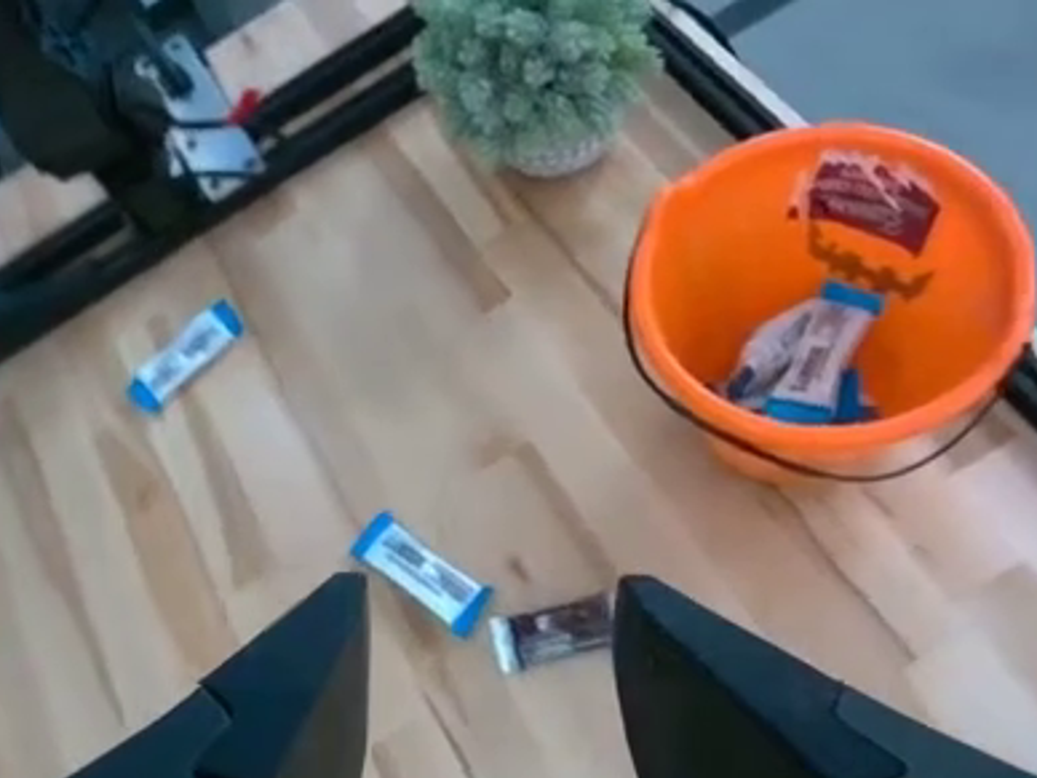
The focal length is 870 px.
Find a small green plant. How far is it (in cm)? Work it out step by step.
Position in the image: (533, 65)
Edge pixels: (420, 81), (637, 81)
Apparent size = 637 - 420 = 217 px
Physical size: about 13.4 cm
Depth = focal length * physical size / apparent size = 870 * 13.4 / 217 = 53.7 cm
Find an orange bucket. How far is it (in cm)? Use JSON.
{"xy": [837, 201], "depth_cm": 44.6}
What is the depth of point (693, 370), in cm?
49.3
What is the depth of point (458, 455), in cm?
55.6
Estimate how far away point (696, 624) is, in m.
0.088
